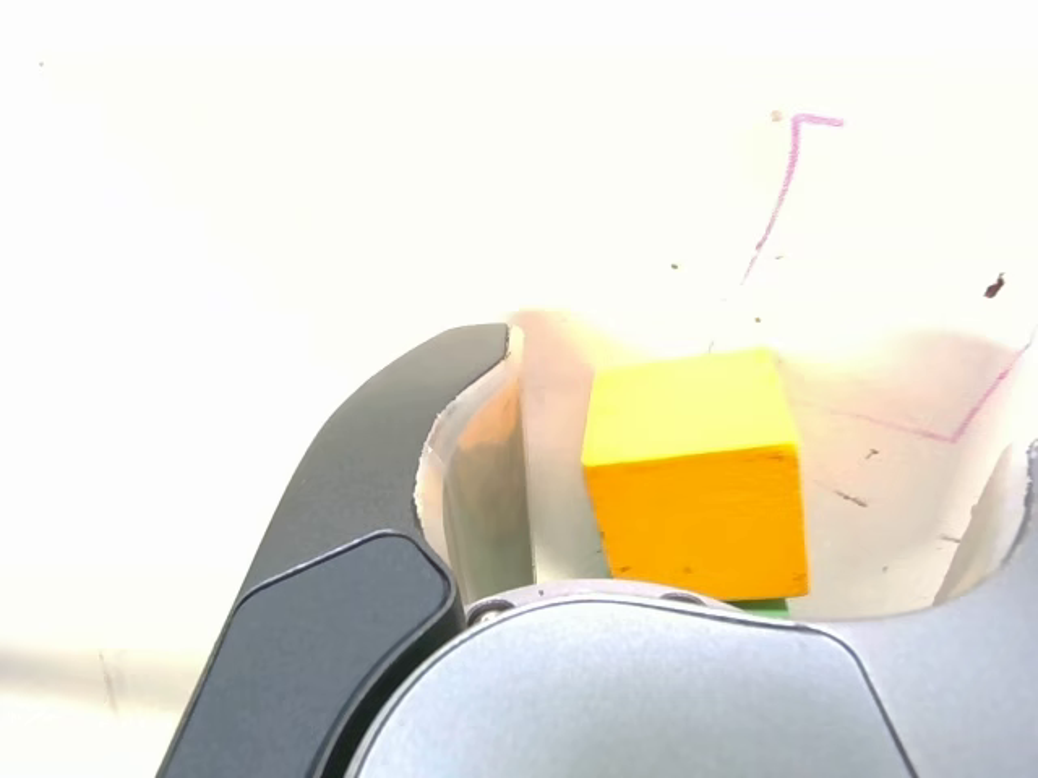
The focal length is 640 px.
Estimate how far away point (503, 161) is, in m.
0.139
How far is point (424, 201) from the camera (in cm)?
14.7
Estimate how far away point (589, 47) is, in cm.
12.5
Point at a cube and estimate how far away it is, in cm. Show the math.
Position in the image: (690, 461)
Opposite edges: (588, 488), (798, 471)
Size in the image = sqrt((798 - 588)**2 + (488 - 471)**2) = 211 px
Real size ~ 3.9 cm
Distance = focal length * real size / size in the image = 640 * 3.9 / 211 = 11.8 cm
